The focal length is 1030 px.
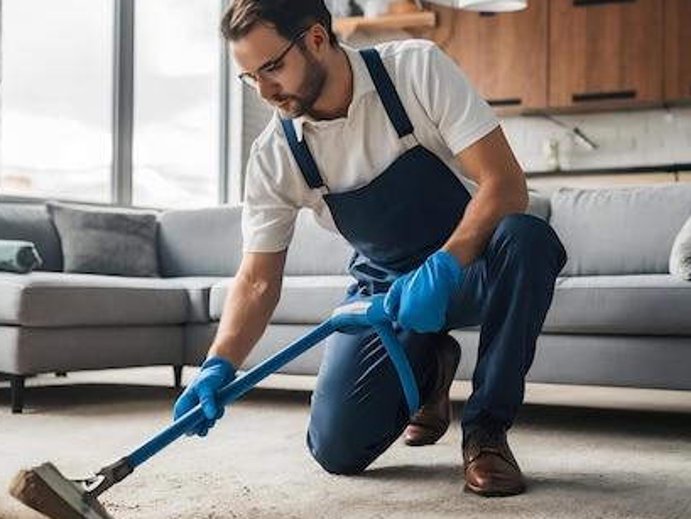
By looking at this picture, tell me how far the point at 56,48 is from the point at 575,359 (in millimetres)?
3247

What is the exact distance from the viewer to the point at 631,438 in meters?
2.54

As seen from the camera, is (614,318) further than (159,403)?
No

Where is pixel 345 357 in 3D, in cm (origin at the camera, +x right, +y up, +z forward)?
(0, -19, 197)

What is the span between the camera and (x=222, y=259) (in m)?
4.14

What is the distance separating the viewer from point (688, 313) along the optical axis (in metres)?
2.53

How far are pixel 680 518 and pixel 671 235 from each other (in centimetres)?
173

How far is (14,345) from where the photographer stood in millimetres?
3011

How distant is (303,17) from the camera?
5.79 ft

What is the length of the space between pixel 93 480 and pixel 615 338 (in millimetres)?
1592

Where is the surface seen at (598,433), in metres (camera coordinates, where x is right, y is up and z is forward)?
(0.64, -0.44, 2.63)

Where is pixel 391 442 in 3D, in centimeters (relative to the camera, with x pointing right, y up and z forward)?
(9, -35, 198)

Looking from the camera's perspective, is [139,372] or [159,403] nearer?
[159,403]

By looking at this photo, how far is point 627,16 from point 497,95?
88 centimetres

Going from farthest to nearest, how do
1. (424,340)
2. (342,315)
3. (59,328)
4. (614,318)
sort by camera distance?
(59,328) → (614,318) → (424,340) → (342,315)

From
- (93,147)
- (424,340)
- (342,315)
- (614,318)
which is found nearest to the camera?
(342,315)

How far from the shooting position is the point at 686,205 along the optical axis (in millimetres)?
3228

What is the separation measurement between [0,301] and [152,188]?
8.42 feet

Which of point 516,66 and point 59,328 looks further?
point 516,66

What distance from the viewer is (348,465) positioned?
76.7 inches

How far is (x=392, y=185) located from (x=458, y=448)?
0.71 meters

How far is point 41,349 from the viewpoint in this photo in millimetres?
3055

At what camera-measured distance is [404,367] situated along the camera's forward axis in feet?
5.67
